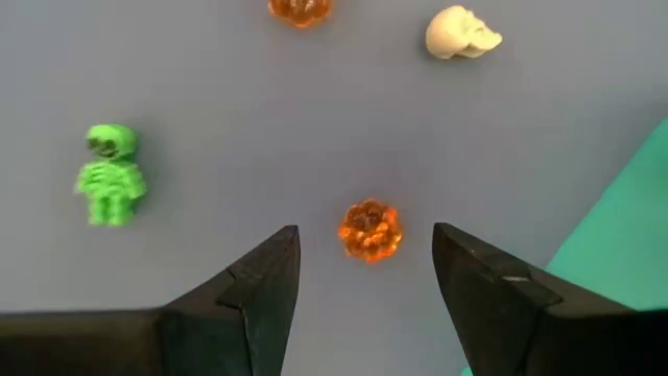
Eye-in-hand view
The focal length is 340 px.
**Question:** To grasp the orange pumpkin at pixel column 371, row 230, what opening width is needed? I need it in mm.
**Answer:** Approximately 24 millimetres

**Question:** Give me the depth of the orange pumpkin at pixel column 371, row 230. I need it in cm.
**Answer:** Approximately 12.9 centimetres

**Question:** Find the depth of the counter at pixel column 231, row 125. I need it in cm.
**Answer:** Approximately 12.1 centimetres

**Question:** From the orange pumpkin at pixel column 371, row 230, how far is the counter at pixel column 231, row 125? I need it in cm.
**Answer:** Approximately 6.4 centimetres

